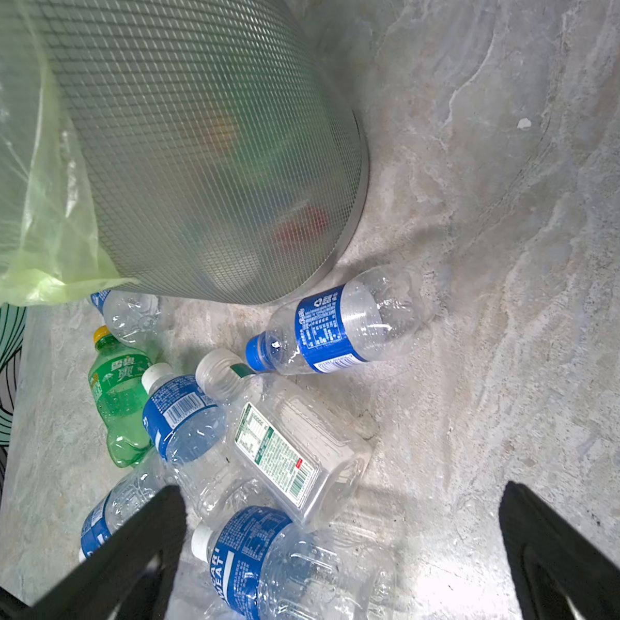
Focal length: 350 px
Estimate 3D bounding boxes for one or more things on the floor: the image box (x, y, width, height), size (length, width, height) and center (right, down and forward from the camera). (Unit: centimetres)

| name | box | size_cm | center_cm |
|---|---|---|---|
| clear plastic bottle | [196, 349, 177, 182] | [15.8, 6.0, 6.0] | [-2.6, 7.7, 28.4] |

